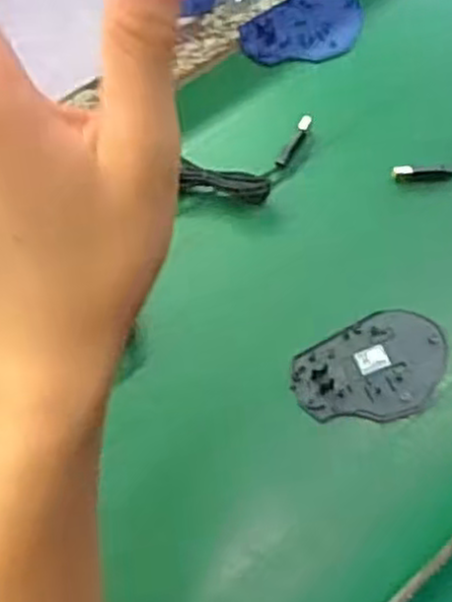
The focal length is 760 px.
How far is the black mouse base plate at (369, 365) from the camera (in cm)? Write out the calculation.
Edge pixels: (290, 364), (447, 363)
Real span ≈ 10.8 cm
Apparent span = √((447 − 290)² + (364 − 363)²) = 157 px
Distance = focal length × real span / apparent span = 760 × 10.8 / 157 = 52.3 cm
